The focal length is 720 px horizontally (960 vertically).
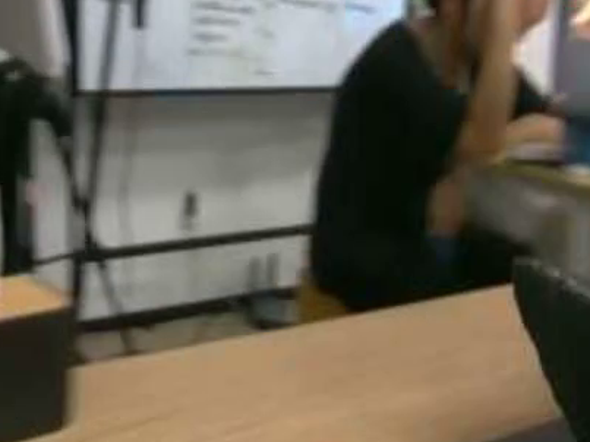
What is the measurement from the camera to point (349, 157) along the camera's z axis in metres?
2.015

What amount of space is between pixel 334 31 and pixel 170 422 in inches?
101.42

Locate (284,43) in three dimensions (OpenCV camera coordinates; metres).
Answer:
(-0.051, -0.530, 2.912)

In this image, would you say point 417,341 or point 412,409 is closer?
point 412,409

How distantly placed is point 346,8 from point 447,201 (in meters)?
1.299

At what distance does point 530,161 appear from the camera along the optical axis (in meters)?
1.785

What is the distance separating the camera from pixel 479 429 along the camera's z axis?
0.616 metres

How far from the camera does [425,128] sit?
6.188 feet

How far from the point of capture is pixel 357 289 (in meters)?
2.018

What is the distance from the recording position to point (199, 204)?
307.5 cm

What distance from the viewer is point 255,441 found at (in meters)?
0.574

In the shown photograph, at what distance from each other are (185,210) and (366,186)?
1235 mm

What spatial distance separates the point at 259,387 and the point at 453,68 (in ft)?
4.516

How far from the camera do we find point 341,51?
121.76 inches

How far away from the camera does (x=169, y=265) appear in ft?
9.940

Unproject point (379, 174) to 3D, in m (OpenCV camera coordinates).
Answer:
(0.214, -0.088, 1.965)

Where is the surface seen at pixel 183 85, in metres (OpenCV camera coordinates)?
(-0.425, -0.383, 2.689)

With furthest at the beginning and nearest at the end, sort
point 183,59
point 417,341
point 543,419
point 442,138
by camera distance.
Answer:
point 183,59
point 442,138
point 417,341
point 543,419

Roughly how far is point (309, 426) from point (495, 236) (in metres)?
1.356

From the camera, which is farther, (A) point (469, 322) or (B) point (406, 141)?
(B) point (406, 141)

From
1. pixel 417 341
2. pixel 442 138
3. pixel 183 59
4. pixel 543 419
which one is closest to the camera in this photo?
pixel 543 419

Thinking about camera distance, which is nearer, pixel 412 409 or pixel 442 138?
pixel 412 409

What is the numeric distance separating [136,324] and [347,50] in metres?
1.242
